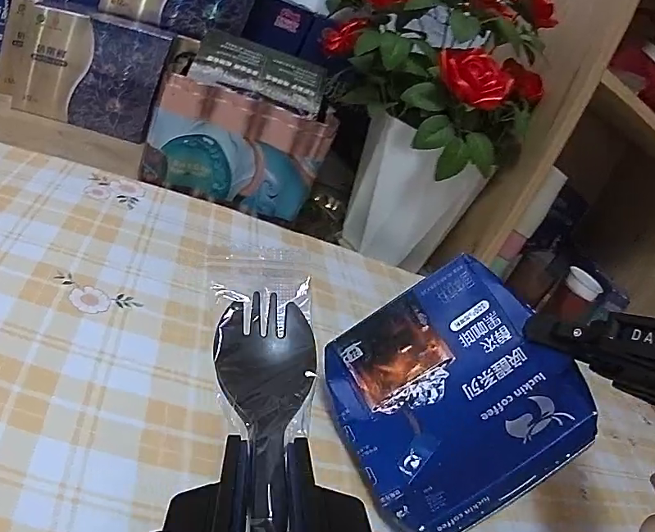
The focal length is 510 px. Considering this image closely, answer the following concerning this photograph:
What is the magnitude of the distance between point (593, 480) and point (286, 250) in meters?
0.405

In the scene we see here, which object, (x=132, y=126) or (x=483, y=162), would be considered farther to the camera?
(x=132, y=126)

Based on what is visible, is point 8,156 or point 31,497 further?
point 8,156

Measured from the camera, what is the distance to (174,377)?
308 mm

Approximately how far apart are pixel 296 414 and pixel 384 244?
53.0 centimetres

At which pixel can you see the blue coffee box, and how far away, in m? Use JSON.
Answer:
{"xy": [457, 399], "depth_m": 0.294}

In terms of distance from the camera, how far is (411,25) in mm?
524

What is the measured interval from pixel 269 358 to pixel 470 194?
0.544 metres

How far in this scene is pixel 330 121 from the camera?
585 millimetres

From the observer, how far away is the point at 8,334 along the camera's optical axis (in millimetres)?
267

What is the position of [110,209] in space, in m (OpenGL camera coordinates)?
(-0.202, 0.057, -0.442)

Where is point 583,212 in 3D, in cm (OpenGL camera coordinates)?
(52.8, 11.9, -94.2)

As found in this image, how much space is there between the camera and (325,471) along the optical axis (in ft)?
0.980

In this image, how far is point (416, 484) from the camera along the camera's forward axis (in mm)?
277

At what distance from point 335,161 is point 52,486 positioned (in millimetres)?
690

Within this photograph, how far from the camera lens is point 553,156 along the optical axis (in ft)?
1.856

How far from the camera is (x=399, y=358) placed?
0.325 meters

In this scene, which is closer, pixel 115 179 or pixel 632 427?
pixel 115 179

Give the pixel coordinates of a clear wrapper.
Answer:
(264, 350)
